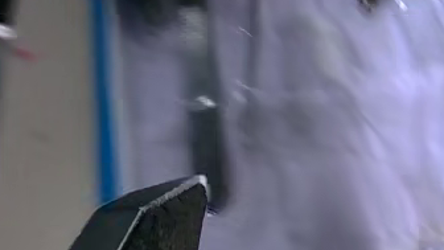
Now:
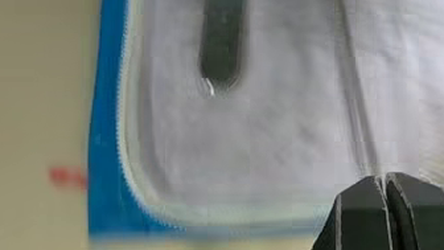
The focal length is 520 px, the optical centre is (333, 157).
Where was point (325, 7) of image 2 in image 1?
[291, 120]
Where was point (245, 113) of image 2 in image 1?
[237, 229]
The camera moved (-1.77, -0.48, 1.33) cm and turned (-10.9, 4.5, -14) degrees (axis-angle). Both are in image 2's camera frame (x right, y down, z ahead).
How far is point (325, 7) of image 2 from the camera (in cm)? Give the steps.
Match in image 1: (291, 120)
Lens distortion: small
With the camera's turn undone = (291, 120) rotated by (10.9, -4.5, 14) degrees = (271, 3)
Parallax in x = 271 - 325 = -54 px
Pixels from centre = 271 - 333 = -62 px
Depth = (focal length * move right - pixels from centre * move ahead) / parallax = (520 * (-1.77) - (-62) * 1.33) / (-54) = (-920.4 - (-82.46)) / (-54) = -837.94 / (-54) = 15.5 cm
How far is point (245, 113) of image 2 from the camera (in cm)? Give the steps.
Match in image 1: (237, 229)
Lens distortion: small
With the camera's turn undone = (237, 229) rotated by (10.9, -4.5, 14) degrees = (192, 100)
Parallax in x = 192 - 245 = -53 px
Pixels from centre = 192 - 333 = -141 px
Depth = (focal length * move right - pixels from centre * move ahead) / parallax = (520 * (-1.77) - (-141) * 1.33) / (-53) = (-920.4 - (-187.53)) / (-53) = -732.87 / (-53) = 13.8 cm
